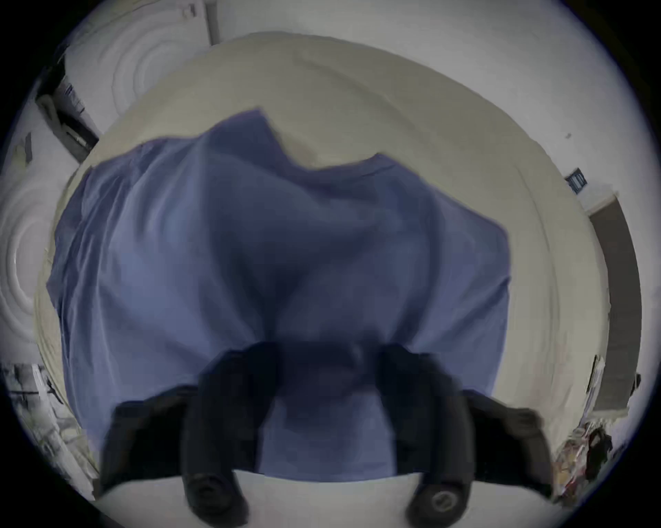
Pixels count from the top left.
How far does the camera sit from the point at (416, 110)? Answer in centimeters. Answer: 24.1 cm
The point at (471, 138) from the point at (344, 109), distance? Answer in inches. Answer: 10.0 in
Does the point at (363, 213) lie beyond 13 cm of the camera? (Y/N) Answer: Y
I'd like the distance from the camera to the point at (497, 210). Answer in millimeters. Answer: 199 mm
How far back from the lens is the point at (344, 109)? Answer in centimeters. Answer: 20.6 cm
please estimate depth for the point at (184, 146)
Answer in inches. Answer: 6.6 in
